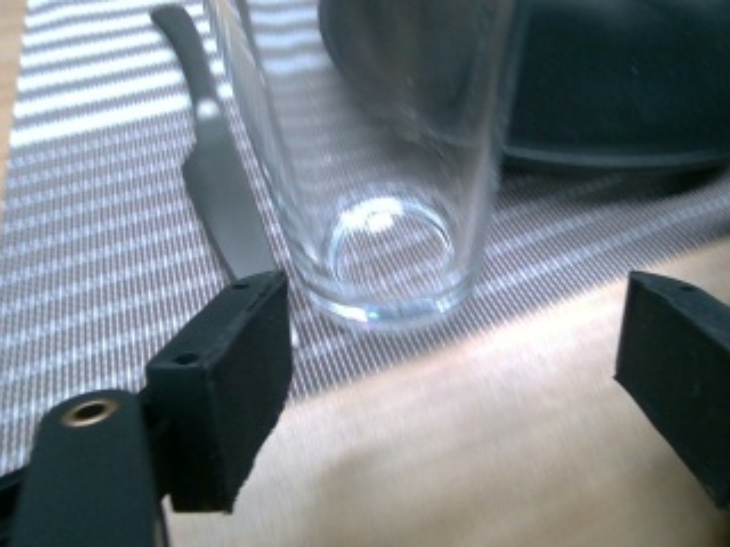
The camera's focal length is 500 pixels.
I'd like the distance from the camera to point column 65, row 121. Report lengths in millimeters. Estimated at 219 millimeters.
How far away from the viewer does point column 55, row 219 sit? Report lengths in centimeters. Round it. Maybe 18 centimeters.
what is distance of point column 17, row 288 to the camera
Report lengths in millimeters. 163 millimeters from the camera.
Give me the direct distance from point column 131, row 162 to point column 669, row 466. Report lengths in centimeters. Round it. They're about 21 centimeters apart.
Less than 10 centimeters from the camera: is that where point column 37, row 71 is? no
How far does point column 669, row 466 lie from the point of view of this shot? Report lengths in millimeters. 113 millimeters, roughly.
